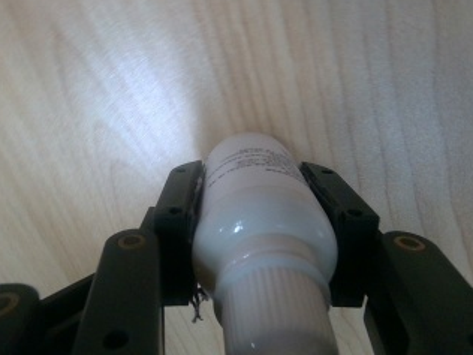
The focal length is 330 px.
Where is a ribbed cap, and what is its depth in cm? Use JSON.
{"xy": [277, 322], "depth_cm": 5.3}
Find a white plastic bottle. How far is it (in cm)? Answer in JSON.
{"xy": [264, 247], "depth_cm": 6.3}
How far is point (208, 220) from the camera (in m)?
0.071
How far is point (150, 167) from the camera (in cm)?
12.2
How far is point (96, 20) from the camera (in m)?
0.104
